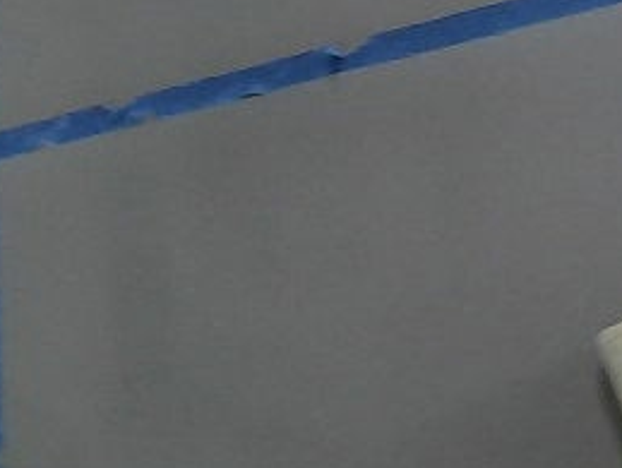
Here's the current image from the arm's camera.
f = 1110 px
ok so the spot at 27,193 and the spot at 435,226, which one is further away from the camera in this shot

the spot at 27,193

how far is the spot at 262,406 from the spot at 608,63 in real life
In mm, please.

roughly 145 mm

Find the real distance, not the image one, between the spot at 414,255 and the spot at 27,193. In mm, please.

roughly 135 mm

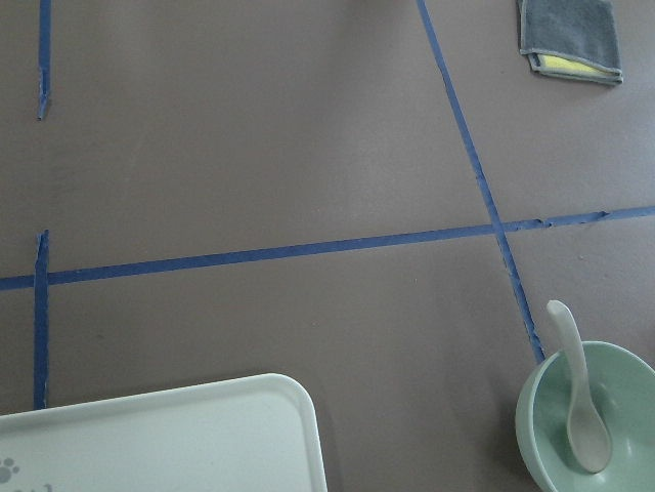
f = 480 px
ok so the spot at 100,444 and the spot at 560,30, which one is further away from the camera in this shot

the spot at 560,30

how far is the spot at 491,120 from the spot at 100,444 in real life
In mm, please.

roughly 467 mm

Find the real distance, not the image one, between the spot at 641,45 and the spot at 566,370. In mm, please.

roughly 473 mm

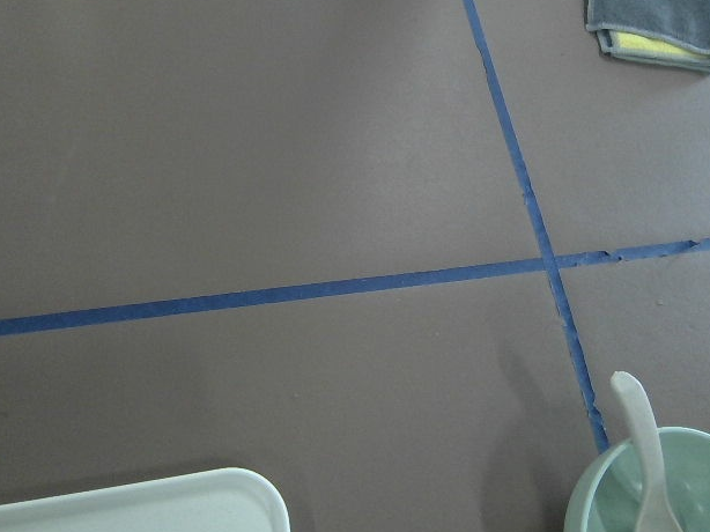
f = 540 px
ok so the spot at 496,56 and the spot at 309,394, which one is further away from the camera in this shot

the spot at 496,56

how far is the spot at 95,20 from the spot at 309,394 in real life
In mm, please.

roughly 313 mm

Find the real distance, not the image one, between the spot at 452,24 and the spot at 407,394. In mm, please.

roughly 311 mm

